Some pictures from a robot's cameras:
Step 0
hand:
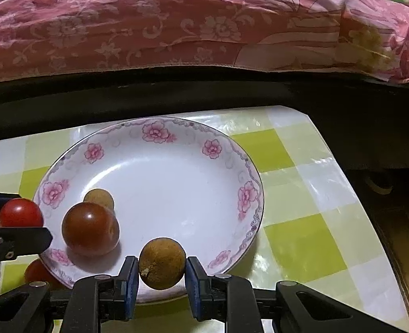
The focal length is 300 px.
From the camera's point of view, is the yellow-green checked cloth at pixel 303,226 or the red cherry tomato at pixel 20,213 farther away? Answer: the yellow-green checked cloth
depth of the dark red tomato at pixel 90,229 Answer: 7.4 inches
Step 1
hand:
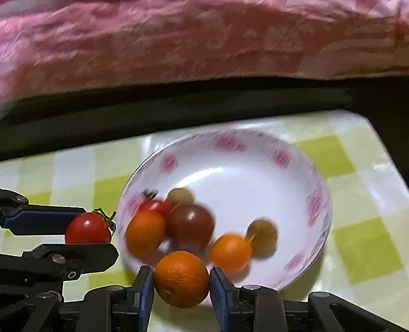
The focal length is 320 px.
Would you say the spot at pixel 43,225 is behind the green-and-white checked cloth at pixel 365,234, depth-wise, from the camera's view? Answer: no
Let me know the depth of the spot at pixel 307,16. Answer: 11.9 inches
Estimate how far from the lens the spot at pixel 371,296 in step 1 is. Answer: 8.4 inches
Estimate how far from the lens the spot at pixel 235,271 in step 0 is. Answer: 8.2 inches
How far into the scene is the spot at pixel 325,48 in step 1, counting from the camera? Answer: 12.6 inches
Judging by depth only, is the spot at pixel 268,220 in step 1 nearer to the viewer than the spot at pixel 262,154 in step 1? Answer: yes
